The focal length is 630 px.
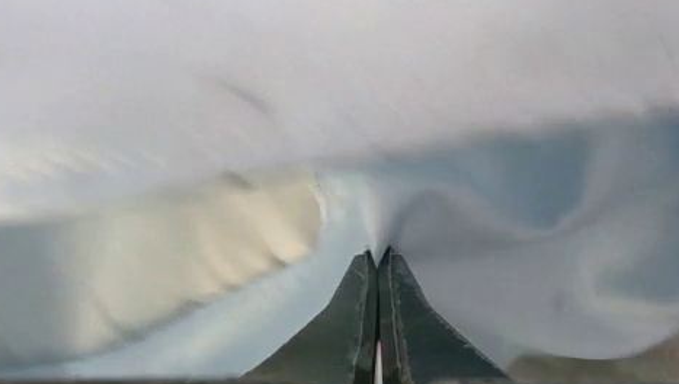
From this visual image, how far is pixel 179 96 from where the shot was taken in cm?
9.3

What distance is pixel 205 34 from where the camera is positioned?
0.321ft

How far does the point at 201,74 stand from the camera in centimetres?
9.4

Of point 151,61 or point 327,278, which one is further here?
point 327,278

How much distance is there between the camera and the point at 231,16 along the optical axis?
100 mm

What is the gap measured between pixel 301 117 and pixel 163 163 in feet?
0.067

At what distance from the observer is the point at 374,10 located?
0.101 metres

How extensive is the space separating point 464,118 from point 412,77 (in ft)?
0.033

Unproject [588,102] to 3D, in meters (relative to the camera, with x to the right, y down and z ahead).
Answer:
(0.040, -0.014, 0.099)

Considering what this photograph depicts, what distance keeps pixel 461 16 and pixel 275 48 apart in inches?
1.20

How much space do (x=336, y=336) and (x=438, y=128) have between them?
3.5 centimetres

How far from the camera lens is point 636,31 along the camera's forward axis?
104 millimetres

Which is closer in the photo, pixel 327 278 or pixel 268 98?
pixel 268 98

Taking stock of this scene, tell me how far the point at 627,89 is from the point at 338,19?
4.9cm

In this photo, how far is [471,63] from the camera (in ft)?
0.322

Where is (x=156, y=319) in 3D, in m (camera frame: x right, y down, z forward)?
(-0.069, 0.048, 0.243)

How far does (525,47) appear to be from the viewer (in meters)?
0.100

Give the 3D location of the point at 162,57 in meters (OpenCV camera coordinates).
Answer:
(-0.026, -0.020, 0.095)

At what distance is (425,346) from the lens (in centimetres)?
8.8
